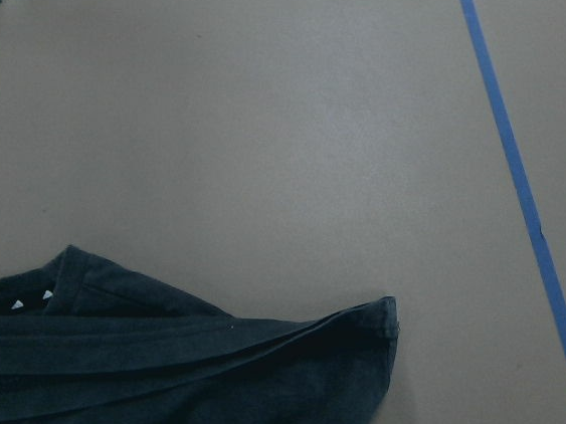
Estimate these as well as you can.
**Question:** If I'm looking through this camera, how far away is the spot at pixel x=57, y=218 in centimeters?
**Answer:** 31.6

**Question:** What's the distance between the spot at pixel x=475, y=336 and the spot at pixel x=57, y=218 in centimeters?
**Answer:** 28.0

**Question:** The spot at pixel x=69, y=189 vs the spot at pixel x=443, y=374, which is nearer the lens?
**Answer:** spot at pixel x=443, y=374

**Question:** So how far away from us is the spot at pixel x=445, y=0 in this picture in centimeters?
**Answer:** 37.4

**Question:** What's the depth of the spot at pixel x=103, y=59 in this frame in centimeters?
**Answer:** 36.2

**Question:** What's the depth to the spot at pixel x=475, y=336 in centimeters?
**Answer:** 28.0

